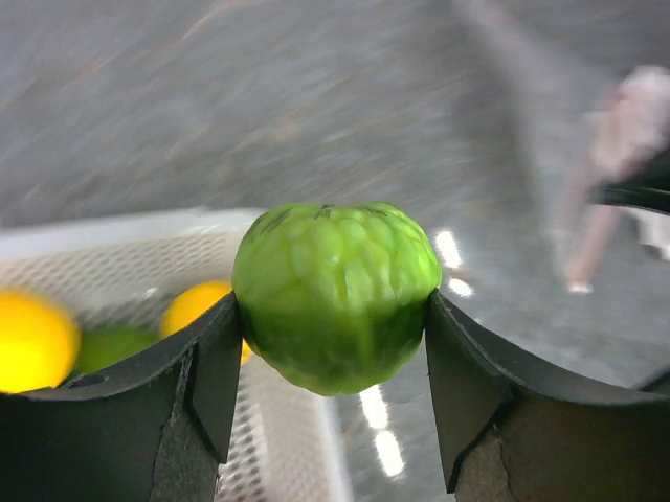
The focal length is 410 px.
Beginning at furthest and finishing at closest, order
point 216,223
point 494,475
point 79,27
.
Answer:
point 79,27, point 216,223, point 494,475

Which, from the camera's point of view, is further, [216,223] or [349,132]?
[349,132]

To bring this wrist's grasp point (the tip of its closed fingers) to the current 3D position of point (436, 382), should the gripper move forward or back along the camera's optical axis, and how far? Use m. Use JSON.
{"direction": "back", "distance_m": 0.022}

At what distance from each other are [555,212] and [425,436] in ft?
1.124

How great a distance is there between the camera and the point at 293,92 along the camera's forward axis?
0.440 m

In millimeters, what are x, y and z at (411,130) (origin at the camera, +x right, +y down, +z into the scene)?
(85, -146, 488)

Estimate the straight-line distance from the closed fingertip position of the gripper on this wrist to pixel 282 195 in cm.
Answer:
28.9

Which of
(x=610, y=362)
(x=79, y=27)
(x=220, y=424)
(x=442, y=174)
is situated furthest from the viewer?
(x=610, y=362)

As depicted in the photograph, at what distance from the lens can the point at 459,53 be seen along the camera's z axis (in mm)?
530

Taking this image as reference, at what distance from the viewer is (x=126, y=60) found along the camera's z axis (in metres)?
0.383

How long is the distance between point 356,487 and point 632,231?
0.539m

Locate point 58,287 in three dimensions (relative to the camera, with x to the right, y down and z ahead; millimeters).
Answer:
(-211, 26, 302)

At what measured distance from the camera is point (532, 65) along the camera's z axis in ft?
1.893

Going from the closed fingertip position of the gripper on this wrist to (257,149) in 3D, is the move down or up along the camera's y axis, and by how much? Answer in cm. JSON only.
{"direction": "up", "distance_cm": 12.4}

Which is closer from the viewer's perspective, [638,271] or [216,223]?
[216,223]

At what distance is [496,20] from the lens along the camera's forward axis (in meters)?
0.563

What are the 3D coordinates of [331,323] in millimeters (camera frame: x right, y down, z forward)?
(-3, 21, 121)

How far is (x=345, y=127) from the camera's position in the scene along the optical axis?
457 millimetres

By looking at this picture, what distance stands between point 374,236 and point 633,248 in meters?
0.639

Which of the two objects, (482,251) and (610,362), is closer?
(482,251)

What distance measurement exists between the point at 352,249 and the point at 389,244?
0.013 m

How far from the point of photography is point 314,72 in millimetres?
452

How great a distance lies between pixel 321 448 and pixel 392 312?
215mm

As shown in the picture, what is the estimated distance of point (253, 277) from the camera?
0.423 ft

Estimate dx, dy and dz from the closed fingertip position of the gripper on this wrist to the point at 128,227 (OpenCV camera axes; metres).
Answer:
(-0.140, -0.035, 0.123)

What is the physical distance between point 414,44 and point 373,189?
7.92 inches

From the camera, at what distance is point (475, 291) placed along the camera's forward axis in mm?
492
